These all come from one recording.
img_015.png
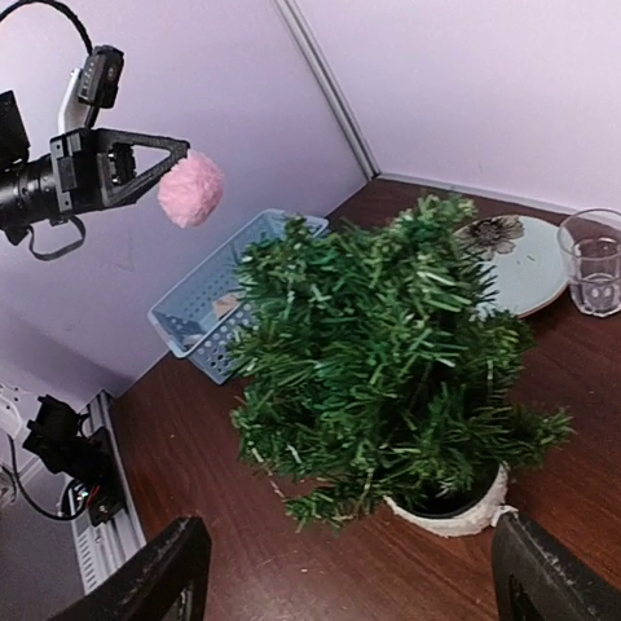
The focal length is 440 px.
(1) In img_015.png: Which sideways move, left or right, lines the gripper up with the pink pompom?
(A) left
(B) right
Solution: A
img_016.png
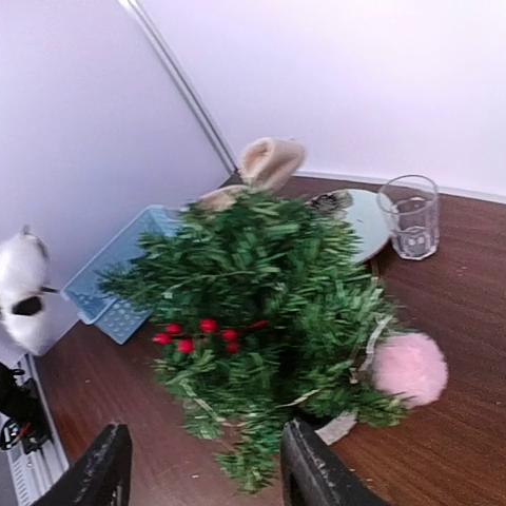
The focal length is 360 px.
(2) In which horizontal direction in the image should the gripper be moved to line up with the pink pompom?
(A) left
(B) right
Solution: B
